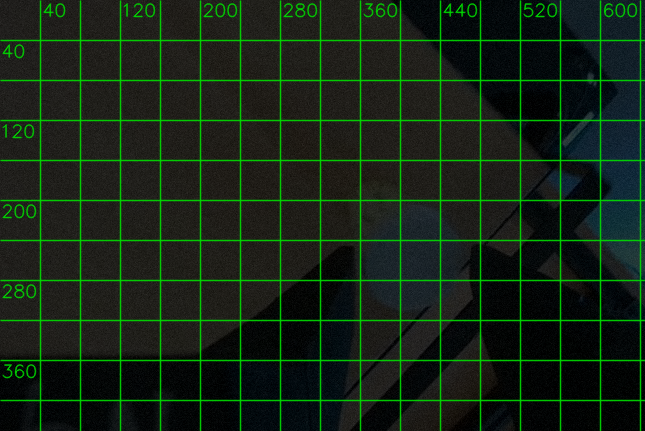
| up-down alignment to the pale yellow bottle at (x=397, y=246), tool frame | 1cm up |
